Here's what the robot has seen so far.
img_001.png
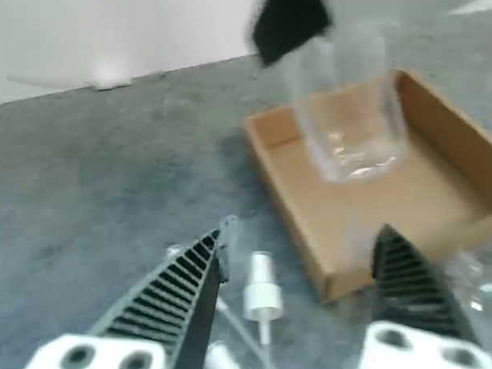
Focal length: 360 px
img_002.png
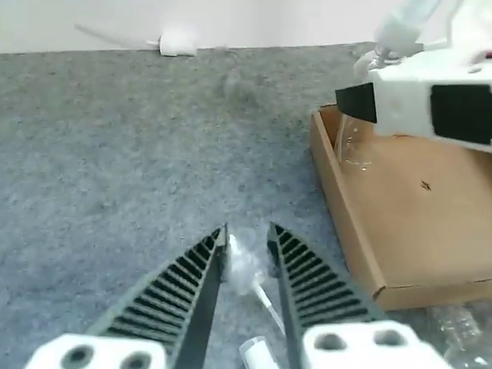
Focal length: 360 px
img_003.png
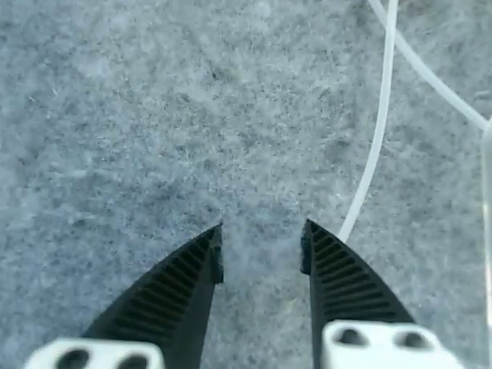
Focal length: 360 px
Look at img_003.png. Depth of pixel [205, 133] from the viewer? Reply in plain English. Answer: Pixel [205, 133] sits about 13.7 centimetres away.
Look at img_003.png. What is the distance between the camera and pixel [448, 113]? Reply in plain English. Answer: 13.2 centimetres or so.
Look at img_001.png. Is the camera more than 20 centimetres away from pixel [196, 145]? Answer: yes
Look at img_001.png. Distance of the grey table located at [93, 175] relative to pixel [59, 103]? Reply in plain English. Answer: approx 13.6 centimetres
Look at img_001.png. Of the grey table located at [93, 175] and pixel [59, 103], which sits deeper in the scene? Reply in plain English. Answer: My answer is pixel [59, 103].
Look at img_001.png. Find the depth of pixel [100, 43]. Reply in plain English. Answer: 39.7 centimetres or so.
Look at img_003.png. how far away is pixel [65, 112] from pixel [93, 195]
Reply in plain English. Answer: 3.4 centimetres or so.
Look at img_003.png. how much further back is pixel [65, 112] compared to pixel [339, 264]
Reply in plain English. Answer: 3.5 centimetres farther.
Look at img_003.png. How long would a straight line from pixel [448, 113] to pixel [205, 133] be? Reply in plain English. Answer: About 9.0 centimetres apart.
